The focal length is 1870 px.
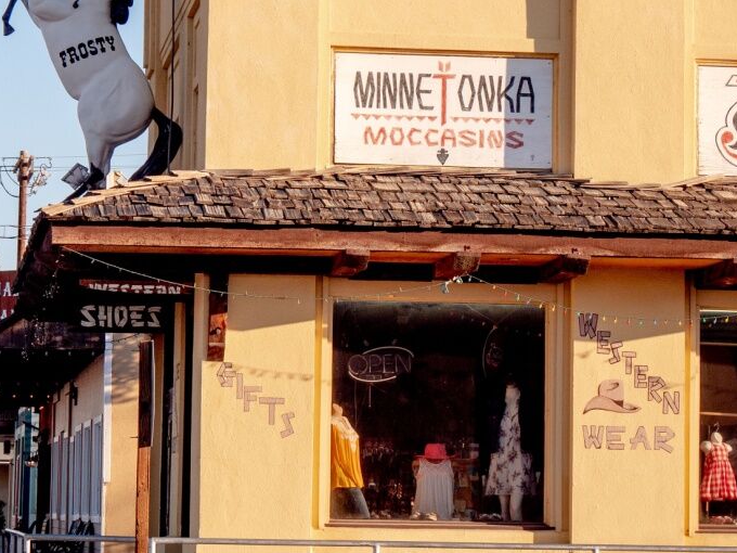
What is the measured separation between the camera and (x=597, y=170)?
16059mm

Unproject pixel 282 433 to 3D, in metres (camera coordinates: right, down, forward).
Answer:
(-0.70, 1.27, 15.22)

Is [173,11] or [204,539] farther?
[173,11]

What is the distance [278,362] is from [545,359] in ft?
7.56

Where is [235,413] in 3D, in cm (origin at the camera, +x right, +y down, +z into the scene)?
(-107, 111, 1515)

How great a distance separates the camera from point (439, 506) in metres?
15.9

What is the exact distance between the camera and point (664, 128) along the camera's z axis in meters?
16.2

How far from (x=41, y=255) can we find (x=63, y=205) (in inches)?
23.4

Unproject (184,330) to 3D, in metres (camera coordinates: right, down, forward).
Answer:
(-1.63, 0.48, 16.54)

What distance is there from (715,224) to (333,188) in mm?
3058

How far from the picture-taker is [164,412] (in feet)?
60.5

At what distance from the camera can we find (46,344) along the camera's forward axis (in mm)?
26490

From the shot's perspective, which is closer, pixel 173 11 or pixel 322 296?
pixel 322 296

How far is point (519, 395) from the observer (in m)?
16.0

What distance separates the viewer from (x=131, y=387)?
26283 mm

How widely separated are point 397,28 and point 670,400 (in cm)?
392

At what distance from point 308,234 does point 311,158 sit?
160 centimetres

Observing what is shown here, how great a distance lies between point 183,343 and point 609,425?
3.79 metres

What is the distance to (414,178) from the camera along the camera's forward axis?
15.7m

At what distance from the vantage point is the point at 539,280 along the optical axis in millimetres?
15696
